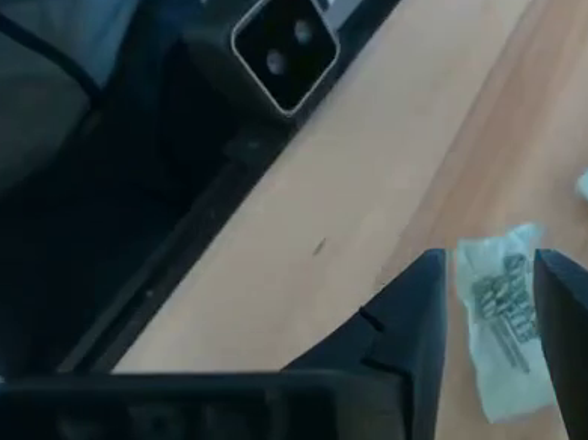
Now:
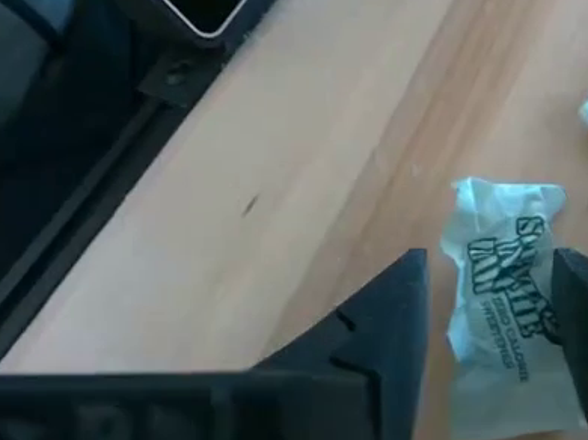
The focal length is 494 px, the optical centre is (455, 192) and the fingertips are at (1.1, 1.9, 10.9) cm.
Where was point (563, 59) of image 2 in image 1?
[562, 144]
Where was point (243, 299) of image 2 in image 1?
[316, 321]
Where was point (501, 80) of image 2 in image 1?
[515, 159]
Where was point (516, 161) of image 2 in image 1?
[528, 221]
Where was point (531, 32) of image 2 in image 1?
[538, 123]
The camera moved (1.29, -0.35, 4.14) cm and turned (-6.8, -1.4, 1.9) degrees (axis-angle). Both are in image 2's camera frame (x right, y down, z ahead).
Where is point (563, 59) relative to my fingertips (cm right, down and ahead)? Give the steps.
Match in image 1: (562, 144)
Lens distortion: small
Corrected for the turn = (562, 144) rotated by (6.8, 1.4, -1.9) degrees = (574, 80)
Parallax in y = 80 − 59 = 21 px
Pixels from centre = 80 − 192 = -112 px
Depth = (focal length × move down − pixels from centre × move ahead) ÷ parallax = (494 × (-0.35) − (-112) × 4.14) ÷ 21 = (-172.9 − (-463.68)) ÷ 21 = 290.78 ÷ 21 = 13.8 cm
Right of the camera = (x − centre x) × depth ÷ focal length = (563 − 455) × 13.8 ÷ 494 = 3.0 cm
Down from the camera = (y − centre y) × depth ÷ focal length = (59 − 192) × 13.8 ÷ 494 = -3.7 cm
Offset = (right, down, depth) − fingertips = (3.0, -3.7, 13.8) − (1.1, 1.9, 10.9) = (1.9, -5.6, 2.9) cm
Between the fingers? no
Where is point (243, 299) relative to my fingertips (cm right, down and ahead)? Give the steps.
Match in image 1: (316, 321)
Lens distortion: small
Corrected for the turn = (316, 321) rotated by (6.8, 1.4, -1.9) degrees = (335, 264)
Parallax in x = 335 − 243 = 92 px
Pixels from centre = 335 − 455 = -120 px
Depth = (focal length × move right − pixels from centre × move ahead) ÷ parallax = (494 × 1.29 − (-120) × 4.14) ÷ 92 = (637.26 − (-496.8)) ÷ 92 = 1134.06 ÷ 92 = 12.3 cm
Right of the camera = (x − centre x) × depth ÷ focal length = (243 − 455) × 12.3 ÷ 494 = -5.3 cm
Down from the camera = (y − centre y) × depth ÷ focal length = (299 − 192) × 12.3 ÷ 494 = 2.7 cm
Offset = (right, down, depth) − fingertips = (-5.3, 2.7, 12.3) − (1.1, 1.9, 10.9) = (-6.4, 0.8, 1.4) cm
Between the fingers? no
